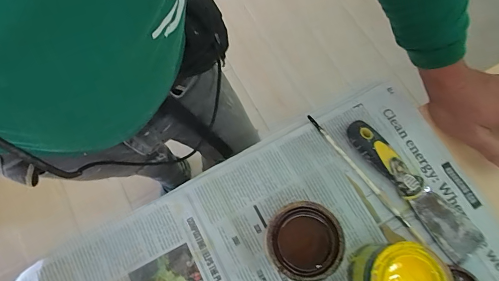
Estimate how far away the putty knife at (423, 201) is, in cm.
38.1
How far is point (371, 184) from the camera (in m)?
0.395
